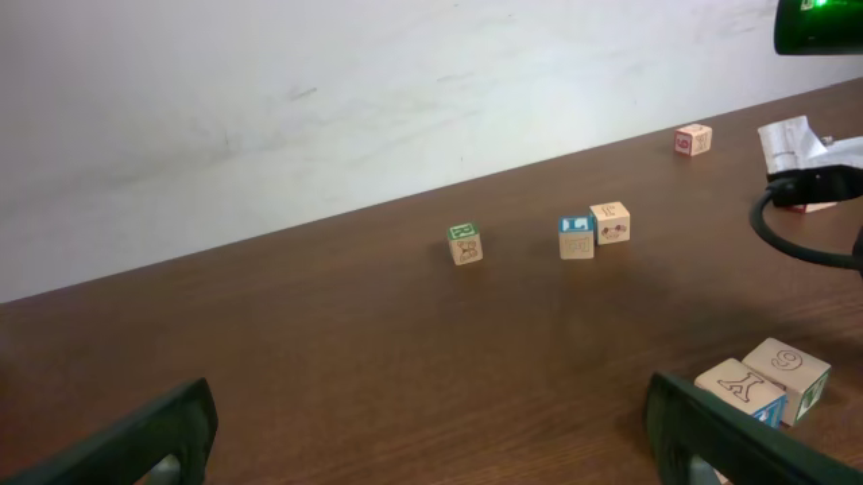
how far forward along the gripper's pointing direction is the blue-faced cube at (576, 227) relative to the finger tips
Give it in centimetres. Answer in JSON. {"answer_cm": 30.6}
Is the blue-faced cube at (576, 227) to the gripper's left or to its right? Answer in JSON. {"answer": "right"}
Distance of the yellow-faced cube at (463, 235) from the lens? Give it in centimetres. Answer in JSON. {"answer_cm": 44.5}
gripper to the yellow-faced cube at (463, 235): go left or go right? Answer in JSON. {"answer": "right"}
